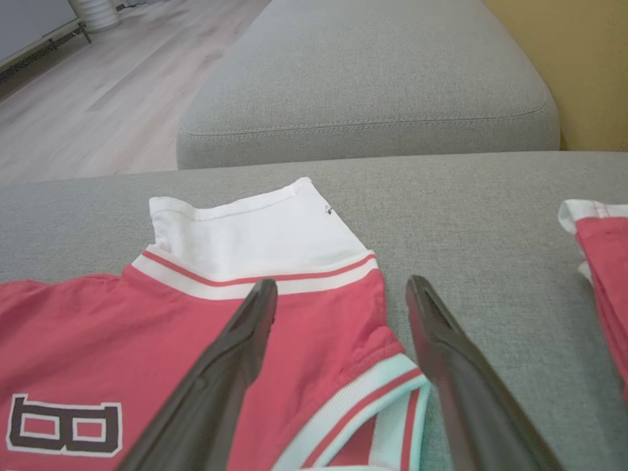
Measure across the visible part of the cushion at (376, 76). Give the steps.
True span ≈ 48.9 cm
Edge pixels: (204, 85), (534, 68)
Span in the image = sqrt((534 - 204)^2 + (85 - 68)^2) = 330 px
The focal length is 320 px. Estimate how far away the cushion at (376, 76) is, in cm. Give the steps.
Distance from the camera = focal length * true span / span in the image = 320 * 48.9 / 330 = 47.4 cm
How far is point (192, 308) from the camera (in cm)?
18.4
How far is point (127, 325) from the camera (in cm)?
17.9
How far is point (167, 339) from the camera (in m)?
0.17
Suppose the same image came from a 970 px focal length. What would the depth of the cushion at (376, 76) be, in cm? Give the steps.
Distance from the camera = focal length * true span / span in the image = 970 * 48.9 / 330 = 143.7 cm
